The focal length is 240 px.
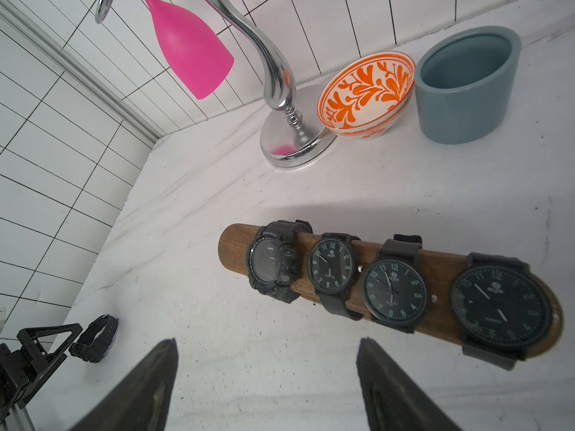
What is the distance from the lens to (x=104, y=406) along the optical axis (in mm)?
58

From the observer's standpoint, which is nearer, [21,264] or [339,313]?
[339,313]

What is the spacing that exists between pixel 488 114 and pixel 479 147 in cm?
3.4

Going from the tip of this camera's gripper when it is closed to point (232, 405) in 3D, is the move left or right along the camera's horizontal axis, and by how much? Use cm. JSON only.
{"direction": "left", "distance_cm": 5.5}

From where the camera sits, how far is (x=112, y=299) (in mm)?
481

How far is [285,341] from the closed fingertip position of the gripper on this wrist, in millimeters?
197

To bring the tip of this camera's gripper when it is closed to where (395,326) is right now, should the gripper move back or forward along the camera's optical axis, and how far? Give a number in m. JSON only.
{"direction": "forward", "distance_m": 0.071}

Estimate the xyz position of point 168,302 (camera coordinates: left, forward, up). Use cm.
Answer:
(20.6, 39.6, -13.8)

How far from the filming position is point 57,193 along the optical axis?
0.579 m

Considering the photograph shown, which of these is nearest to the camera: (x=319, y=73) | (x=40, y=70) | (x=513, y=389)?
(x=513, y=389)

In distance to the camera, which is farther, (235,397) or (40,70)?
(40,70)

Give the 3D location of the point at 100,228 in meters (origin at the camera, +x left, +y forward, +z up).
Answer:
(0.552, 0.663, -0.035)

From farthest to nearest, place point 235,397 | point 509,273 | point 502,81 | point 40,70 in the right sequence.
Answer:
point 40,70 > point 235,397 > point 502,81 > point 509,273

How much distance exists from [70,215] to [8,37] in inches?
16.18

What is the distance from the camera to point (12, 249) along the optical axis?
1.661ft

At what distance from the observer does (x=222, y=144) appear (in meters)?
0.538

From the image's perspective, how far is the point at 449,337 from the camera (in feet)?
0.500

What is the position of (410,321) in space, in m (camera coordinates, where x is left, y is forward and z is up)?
(-0.075, 0.158, -0.062)

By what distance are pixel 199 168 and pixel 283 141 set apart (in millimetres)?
243

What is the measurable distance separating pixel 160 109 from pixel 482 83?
0.741m

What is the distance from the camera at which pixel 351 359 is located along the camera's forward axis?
237mm

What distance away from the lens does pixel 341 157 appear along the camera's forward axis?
0.353 m

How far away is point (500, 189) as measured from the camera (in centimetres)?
24.3

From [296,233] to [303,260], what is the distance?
0.025 m

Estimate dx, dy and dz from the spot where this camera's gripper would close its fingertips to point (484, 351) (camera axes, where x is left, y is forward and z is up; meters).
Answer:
(-0.114, 0.046, -0.018)

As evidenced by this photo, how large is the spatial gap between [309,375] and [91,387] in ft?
1.361

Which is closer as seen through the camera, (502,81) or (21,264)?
(502,81)
